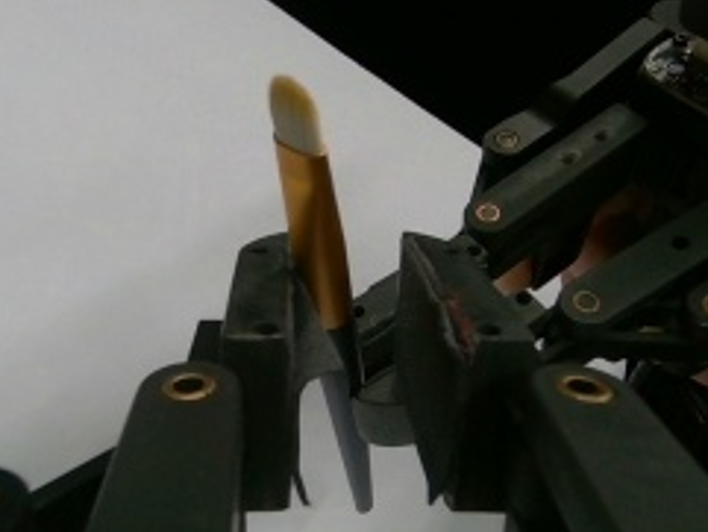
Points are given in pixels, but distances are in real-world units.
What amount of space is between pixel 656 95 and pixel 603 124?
13 millimetres

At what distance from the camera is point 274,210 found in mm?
306

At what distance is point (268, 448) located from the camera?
0.077 metres

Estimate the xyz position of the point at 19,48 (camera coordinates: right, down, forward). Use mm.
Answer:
(-165, -107, 294)

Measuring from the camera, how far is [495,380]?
3.00 inches

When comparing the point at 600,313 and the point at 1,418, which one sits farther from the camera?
the point at 1,418

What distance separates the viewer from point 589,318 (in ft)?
0.397

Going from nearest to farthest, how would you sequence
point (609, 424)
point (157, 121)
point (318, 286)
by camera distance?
point (609, 424), point (318, 286), point (157, 121)

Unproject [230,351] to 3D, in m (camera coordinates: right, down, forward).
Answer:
(-0.015, 0.010, 0.075)

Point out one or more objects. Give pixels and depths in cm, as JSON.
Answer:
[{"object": "makeup brush", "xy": [309, 210], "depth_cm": 9.3}]

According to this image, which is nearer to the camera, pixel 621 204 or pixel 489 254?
pixel 489 254

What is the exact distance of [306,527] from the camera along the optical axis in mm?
198

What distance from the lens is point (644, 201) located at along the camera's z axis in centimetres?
16.2

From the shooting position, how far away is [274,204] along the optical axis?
12.15 inches

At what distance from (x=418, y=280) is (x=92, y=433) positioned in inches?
5.22

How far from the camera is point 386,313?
128mm

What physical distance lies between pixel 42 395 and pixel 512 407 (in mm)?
156
